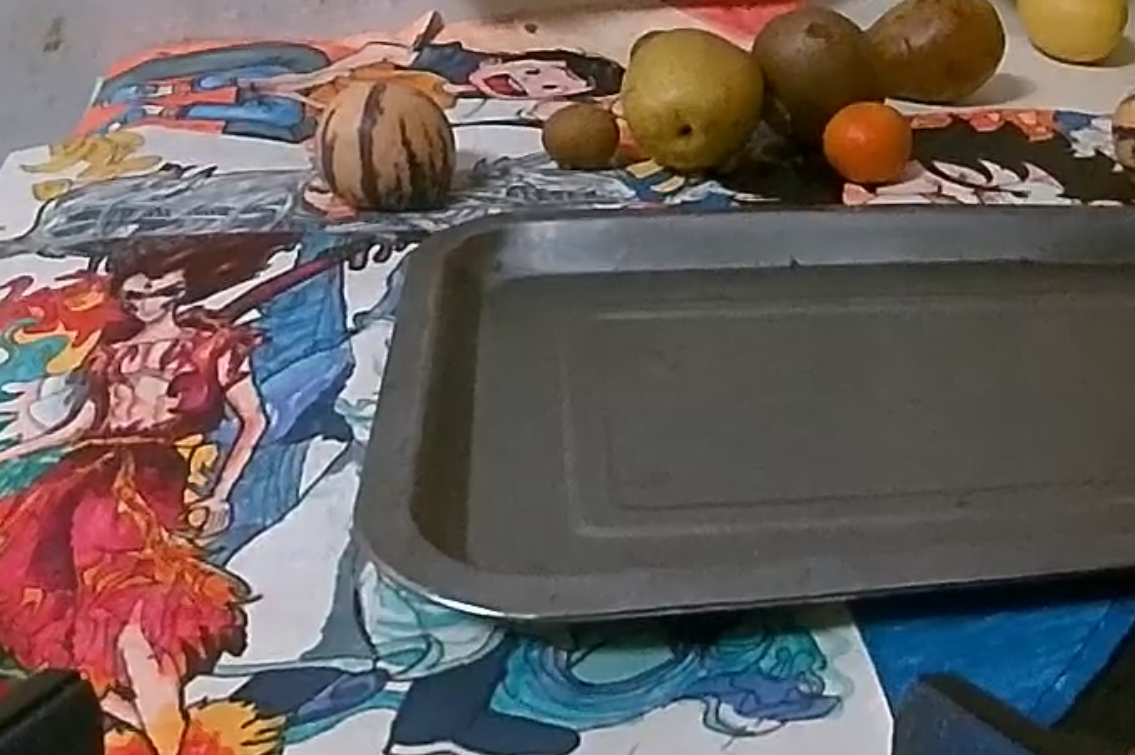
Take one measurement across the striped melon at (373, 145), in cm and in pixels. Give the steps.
Physical size: about 4.8 cm
Endpoints: (316, 145), (452, 145)
Size in pixels = 452 - 316 = 136 px
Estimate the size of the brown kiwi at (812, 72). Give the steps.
Physical size: about 4.3 cm
Endpoints: (772, 22), (841, 108)
Size in pixels = sqrt((841 - 772)^2 + (108 - 22)^2) = 110 px
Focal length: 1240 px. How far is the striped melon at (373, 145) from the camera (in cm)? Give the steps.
Depth = focal length * physical size / size in pixels = 1240 * 4.8 / 136 = 43.8 cm
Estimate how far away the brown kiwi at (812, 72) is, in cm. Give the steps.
Depth = focal length * physical size / size in pixels = 1240 * 4.3 / 110 = 48.5 cm
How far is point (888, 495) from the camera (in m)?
0.273
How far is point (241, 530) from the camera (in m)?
0.282
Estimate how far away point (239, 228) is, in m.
0.424
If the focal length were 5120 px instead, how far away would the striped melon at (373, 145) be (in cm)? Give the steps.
Depth = focal length * physical size / size in pixels = 5120 * 4.8 / 136 = 180.7 cm
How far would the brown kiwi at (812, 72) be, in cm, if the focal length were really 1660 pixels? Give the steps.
Depth = focal length * physical size / size in pixels = 1660 * 4.3 / 110 = 64.9 cm
